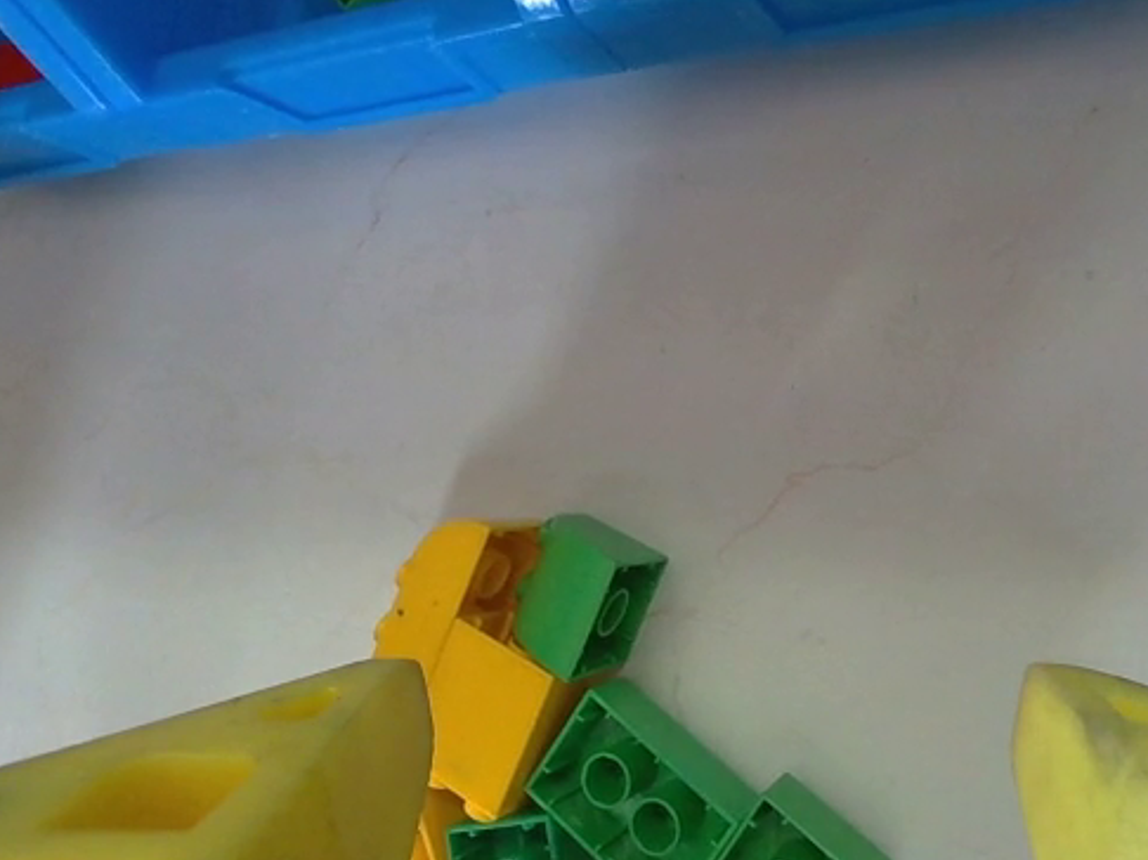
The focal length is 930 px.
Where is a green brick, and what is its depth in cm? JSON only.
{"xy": [586, 594], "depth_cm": 22.5}
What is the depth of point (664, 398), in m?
0.26
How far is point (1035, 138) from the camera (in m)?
0.23
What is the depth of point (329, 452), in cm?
29.6
